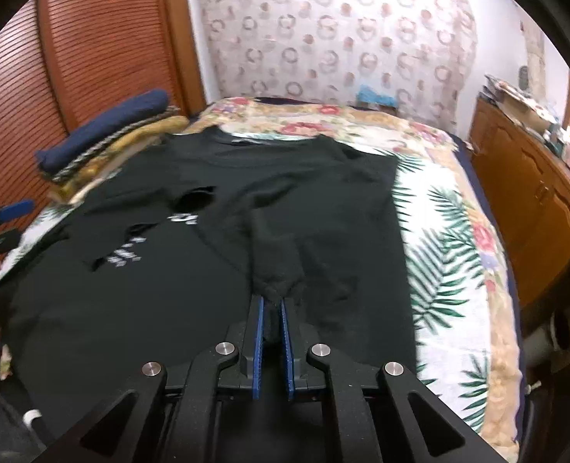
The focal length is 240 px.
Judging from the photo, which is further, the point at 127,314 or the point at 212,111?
the point at 212,111

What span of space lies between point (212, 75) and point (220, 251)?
2341mm

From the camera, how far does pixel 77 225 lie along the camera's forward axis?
22.5cm

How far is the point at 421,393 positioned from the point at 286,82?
7.104ft

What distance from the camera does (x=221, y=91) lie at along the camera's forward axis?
1974mm

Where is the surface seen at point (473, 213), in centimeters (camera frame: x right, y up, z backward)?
(62.4, 6.5, -60.3)

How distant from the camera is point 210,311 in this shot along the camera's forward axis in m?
0.153

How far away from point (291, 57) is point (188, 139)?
1.788 m

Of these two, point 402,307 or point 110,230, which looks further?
point 110,230

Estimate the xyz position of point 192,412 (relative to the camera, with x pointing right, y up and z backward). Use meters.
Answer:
(-0.023, -0.046, -0.044)

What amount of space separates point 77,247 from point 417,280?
1.167ft

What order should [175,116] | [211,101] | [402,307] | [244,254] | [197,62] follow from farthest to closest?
[211,101]
[197,62]
[175,116]
[244,254]
[402,307]

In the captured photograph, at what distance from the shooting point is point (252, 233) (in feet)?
0.654

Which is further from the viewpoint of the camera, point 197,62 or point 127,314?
point 197,62

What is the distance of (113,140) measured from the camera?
317mm

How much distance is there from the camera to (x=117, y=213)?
0.781ft

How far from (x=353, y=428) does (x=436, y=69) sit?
210.8cm

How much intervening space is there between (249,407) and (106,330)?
0.128 metres

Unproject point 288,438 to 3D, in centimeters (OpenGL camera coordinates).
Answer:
(0.4, -11.0, -9.1)

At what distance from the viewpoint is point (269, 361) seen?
0.127 m

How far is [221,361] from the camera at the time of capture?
6.6 centimetres

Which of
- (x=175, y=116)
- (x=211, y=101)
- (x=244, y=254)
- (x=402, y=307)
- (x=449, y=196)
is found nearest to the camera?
(x=402, y=307)

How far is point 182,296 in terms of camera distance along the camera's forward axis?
163 millimetres
